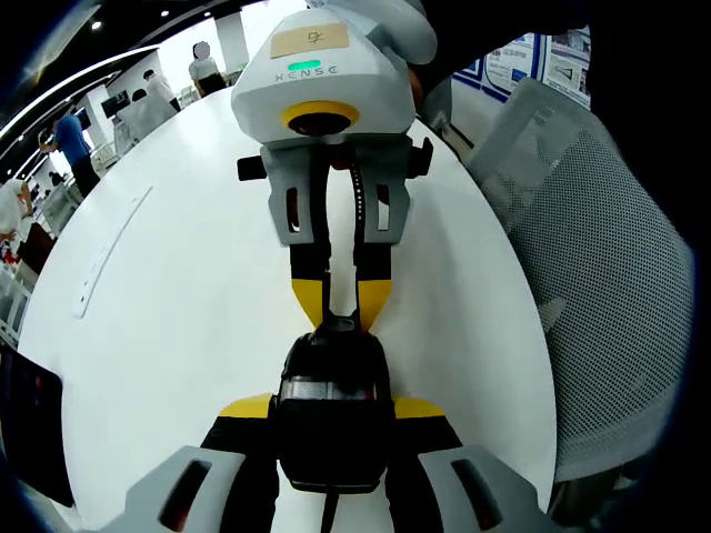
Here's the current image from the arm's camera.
Now find how far the point at (499, 224) is from the tape measure at (333, 368). In cm, please.

~26.0 cm.

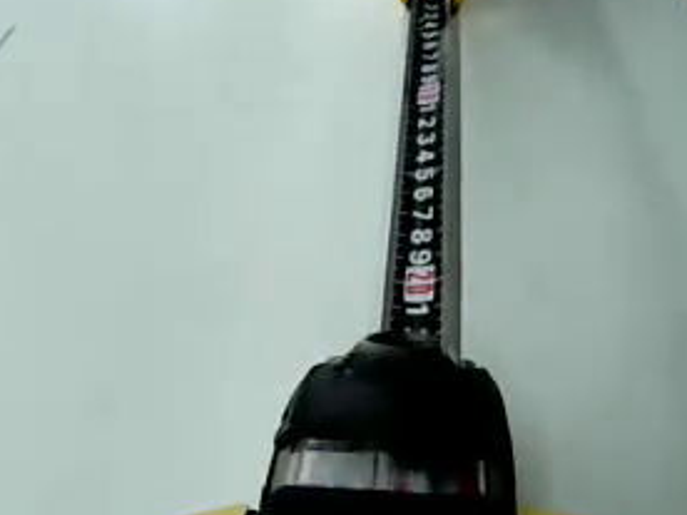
Now find how far the point at (197, 359) is from the point at (312, 93). In cm, please.

~14.7 cm.

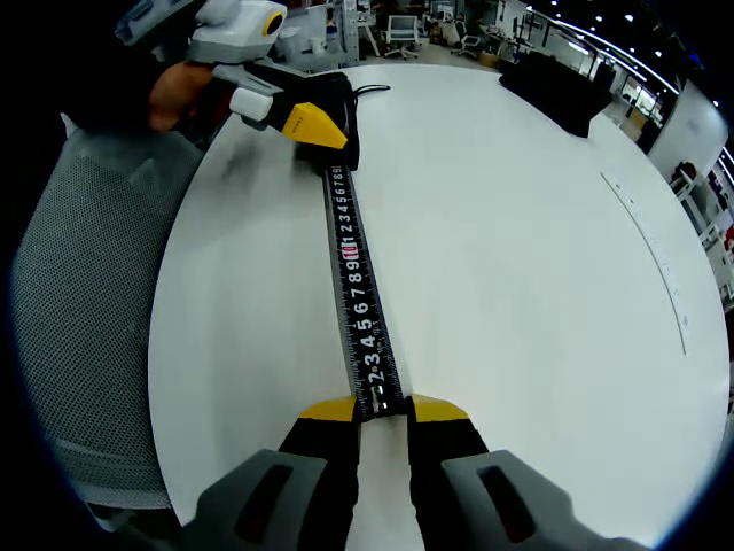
Now find how far the point at (335, 285) is from the dark numbered blade at (358, 303). In cm, please.

~2.2 cm.

